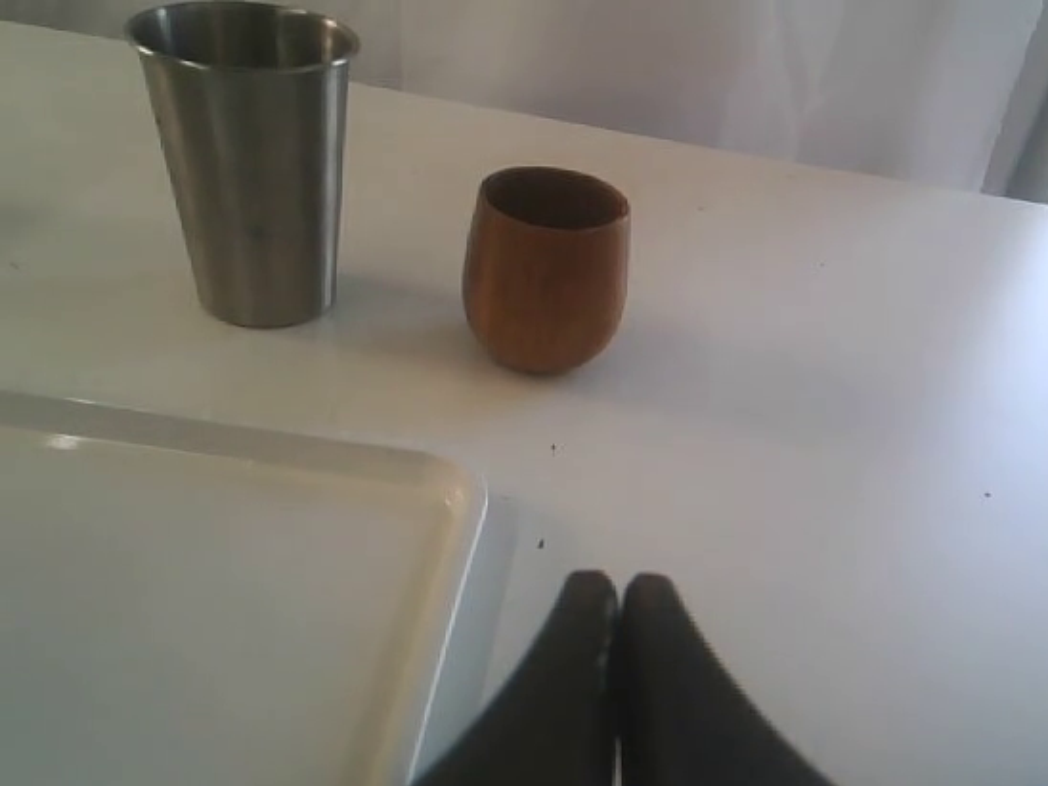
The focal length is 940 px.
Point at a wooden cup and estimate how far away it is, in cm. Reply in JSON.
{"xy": [545, 270], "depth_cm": 39.5}
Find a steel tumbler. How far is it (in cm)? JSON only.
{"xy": [249, 165], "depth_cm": 38.2}
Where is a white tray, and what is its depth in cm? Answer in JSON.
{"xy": [230, 632], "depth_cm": 30.2}
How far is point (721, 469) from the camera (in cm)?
40.3
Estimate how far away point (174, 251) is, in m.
0.498
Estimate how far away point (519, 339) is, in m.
0.417
